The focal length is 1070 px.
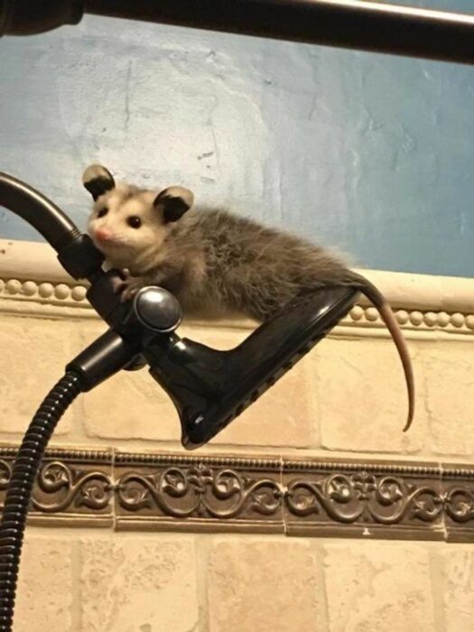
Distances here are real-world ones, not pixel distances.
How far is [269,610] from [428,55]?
0.81 m

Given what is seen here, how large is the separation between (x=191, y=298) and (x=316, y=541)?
0.54 m

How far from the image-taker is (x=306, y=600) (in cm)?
127

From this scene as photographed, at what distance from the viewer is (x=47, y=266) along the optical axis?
129 centimetres

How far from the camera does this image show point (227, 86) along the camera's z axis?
5.21 feet

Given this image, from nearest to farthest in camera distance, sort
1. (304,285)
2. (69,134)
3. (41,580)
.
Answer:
1. (304,285)
2. (41,580)
3. (69,134)

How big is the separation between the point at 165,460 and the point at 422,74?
796mm

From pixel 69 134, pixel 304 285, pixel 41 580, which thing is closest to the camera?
pixel 304 285

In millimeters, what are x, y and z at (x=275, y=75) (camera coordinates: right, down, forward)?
(59, -366, 1631)

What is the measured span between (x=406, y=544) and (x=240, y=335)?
0.33m

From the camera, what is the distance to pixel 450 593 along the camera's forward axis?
1328 mm

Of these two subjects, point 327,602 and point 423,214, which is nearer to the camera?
point 327,602

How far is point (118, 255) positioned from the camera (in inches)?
35.5

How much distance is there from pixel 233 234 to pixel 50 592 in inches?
20.7

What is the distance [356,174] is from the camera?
1.59 metres

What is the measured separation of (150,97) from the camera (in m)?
1.54

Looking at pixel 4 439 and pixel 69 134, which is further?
pixel 69 134

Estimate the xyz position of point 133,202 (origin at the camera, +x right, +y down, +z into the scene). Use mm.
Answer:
(-91, -99, 937)

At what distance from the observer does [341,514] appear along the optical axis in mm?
1321

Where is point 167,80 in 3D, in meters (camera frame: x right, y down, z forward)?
(-0.10, -0.34, 1.57)

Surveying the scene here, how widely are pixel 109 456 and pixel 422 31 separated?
2.51 feet

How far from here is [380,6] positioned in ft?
1.94

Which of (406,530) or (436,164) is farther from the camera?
(436,164)
